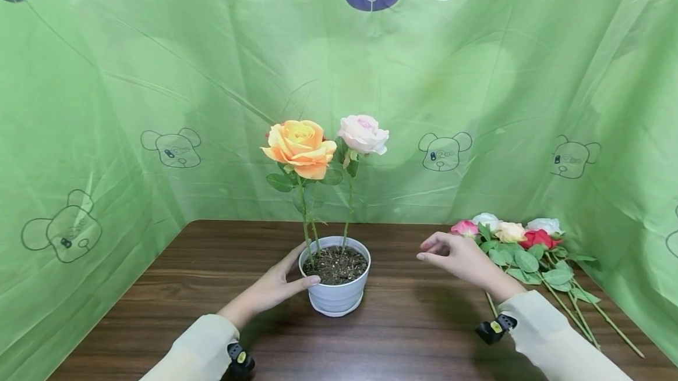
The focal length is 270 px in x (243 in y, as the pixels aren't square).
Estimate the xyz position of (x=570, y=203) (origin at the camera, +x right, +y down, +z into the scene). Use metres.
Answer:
(0.559, 0.034, 0.629)

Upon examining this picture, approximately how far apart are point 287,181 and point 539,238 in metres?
0.62

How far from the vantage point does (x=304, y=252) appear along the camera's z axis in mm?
509

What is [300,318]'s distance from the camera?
51.8 centimetres

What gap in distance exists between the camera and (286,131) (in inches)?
13.24

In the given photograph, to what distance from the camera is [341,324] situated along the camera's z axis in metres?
0.51

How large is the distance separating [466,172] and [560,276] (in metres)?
0.31

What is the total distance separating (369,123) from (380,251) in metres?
0.38

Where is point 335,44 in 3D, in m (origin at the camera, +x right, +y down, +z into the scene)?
(-0.006, -0.298, 0.493)

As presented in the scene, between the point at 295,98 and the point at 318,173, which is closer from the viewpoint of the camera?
the point at 318,173

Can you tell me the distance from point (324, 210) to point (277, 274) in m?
0.34

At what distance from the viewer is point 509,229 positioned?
0.67 meters

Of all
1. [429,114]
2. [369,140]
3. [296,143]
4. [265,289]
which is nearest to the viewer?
[296,143]

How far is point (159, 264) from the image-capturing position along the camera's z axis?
647 millimetres

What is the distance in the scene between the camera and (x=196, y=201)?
0.76 m

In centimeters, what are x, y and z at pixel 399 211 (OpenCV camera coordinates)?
(16.6, 6.5, 74.0)

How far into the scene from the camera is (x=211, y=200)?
75.5 cm

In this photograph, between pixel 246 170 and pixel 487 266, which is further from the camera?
pixel 246 170

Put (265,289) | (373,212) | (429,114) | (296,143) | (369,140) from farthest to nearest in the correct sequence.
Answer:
1. (373,212)
2. (429,114)
3. (265,289)
4. (369,140)
5. (296,143)

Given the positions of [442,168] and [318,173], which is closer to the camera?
[318,173]

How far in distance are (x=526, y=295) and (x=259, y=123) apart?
0.59 metres

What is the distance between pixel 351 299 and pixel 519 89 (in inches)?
22.37

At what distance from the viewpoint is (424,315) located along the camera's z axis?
514 mm
